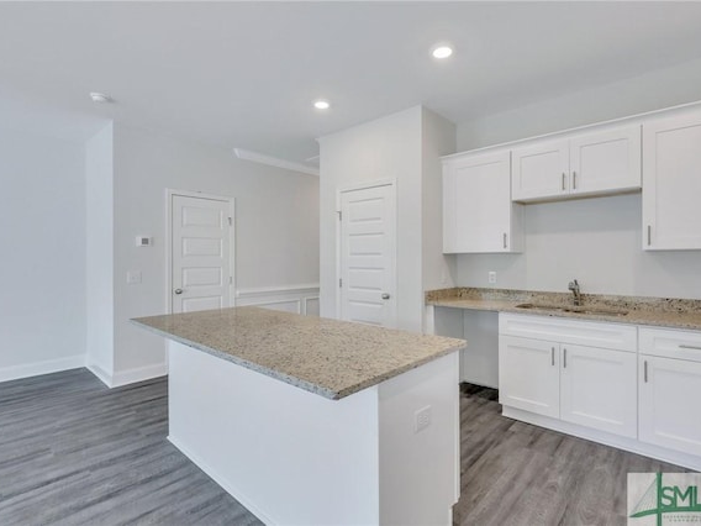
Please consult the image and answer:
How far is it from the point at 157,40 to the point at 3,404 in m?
3.46

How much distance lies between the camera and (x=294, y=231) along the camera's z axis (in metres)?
5.44

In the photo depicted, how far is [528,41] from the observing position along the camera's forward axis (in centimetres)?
231

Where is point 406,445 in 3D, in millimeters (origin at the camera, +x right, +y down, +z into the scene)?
(224, 722, 1456)

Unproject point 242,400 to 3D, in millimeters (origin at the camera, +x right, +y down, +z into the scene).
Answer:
(-586, 748, 2017)

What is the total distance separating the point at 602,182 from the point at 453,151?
4.80 ft

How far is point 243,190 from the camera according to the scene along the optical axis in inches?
191

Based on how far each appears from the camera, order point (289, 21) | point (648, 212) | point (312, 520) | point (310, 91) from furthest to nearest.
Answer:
point (310, 91)
point (648, 212)
point (289, 21)
point (312, 520)

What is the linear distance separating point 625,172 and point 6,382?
19.9ft

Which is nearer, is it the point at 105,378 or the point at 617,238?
the point at 617,238

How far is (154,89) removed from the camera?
3.01 metres

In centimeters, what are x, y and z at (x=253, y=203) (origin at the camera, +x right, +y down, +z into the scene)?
(-129, -80, 494)

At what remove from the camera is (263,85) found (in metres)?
2.94

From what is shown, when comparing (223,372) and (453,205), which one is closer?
(223,372)

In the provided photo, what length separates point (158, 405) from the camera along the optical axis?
3298mm

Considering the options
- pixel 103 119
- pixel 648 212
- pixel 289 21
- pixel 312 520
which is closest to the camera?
pixel 312 520

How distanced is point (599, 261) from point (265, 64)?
9.86 feet

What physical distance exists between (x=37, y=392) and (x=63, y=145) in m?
2.73

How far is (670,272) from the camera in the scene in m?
2.66

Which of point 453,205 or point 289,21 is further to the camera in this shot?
point 453,205

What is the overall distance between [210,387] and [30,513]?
3.39 ft

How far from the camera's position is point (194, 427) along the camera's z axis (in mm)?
2406

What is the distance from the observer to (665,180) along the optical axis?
2.44 m
